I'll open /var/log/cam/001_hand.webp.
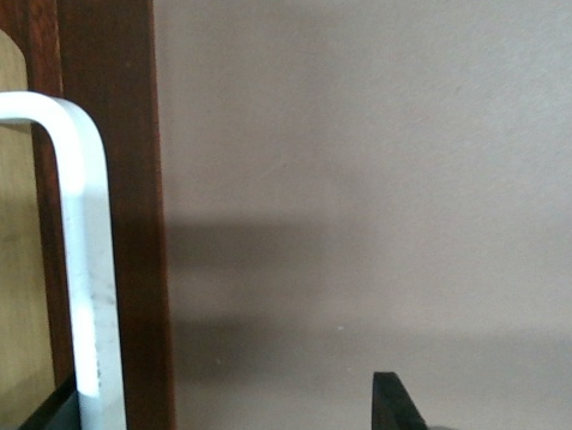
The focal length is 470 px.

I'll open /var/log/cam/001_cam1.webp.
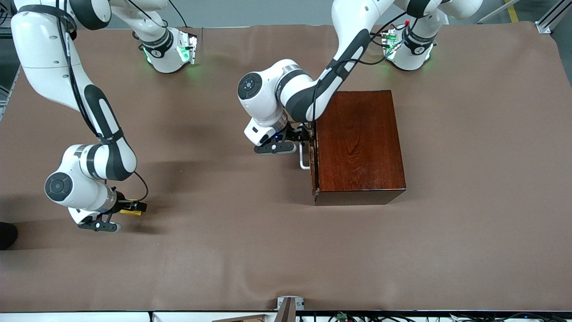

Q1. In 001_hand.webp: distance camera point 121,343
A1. about 232mm

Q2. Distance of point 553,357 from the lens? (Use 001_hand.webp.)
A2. about 245mm

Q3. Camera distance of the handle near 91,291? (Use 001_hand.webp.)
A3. about 126mm

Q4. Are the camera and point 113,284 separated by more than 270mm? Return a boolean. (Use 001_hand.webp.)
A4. false

